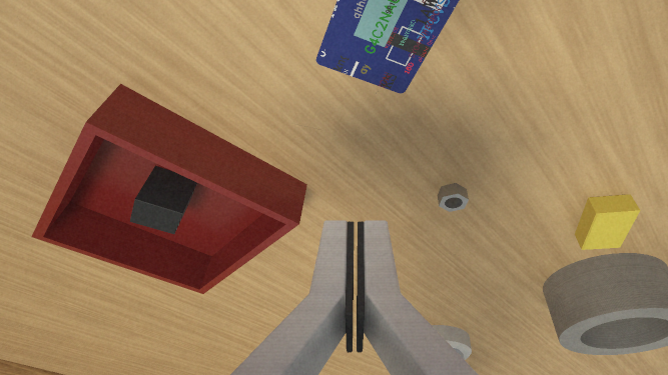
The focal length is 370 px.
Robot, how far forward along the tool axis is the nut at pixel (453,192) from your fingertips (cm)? 11.0
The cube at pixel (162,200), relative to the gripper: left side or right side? left
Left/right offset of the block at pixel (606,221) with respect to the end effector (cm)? 17.9 right
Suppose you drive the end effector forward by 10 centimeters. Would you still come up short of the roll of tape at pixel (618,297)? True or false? false
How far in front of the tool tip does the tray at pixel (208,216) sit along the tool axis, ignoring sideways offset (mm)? 125
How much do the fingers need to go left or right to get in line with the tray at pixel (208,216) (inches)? 4.9 left
